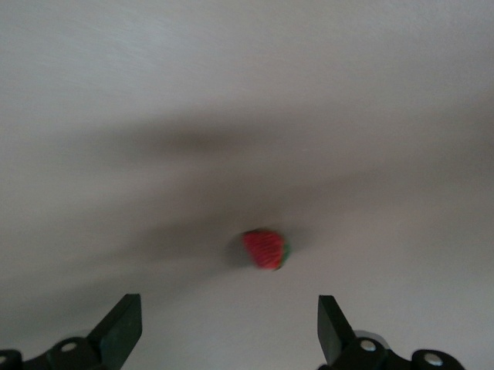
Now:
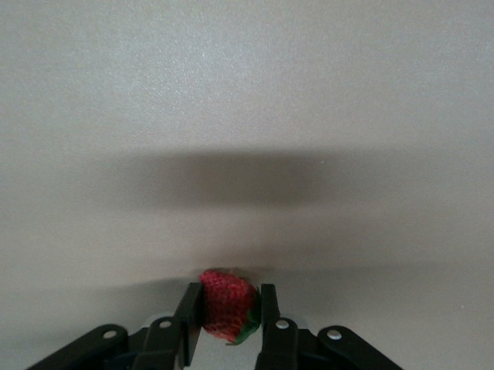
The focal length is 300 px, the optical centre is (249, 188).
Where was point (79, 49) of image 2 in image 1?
[150, 104]
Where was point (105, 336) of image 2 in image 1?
on the gripper
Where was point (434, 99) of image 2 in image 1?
[367, 100]
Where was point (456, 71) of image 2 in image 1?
[377, 81]
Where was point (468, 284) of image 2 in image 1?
[399, 204]
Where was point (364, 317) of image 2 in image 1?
[344, 237]
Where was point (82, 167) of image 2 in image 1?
[160, 179]
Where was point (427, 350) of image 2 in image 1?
[381, 249]
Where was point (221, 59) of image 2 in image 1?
[240, 96]
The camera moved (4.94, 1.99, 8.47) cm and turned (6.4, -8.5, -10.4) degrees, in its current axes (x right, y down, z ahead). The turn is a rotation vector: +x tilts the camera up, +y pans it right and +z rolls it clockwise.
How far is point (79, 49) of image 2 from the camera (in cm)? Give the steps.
In image 1: (150, 104)
Lens distortion: small
Without the rotation = (150, 104) rotated by (-6.4, 8.5, 10.4) degrees = (212, 130)
Disparity in x = 212 - 79 = 133 px
Pixels from centre = 212 - 249 = -37 px
Depth = (focal length * move right - pixels from centre * move ahead) / disparity = (300 * 4.94 - (-37) * 8.47) / 133 = (1482 - (-313.39)) / 133 = 1795.39 / 133 = 13.5 cm
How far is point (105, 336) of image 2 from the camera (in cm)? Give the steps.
In image 1: it moves with the camera, so can't triangulate
Depth ≈ 10.6 cm
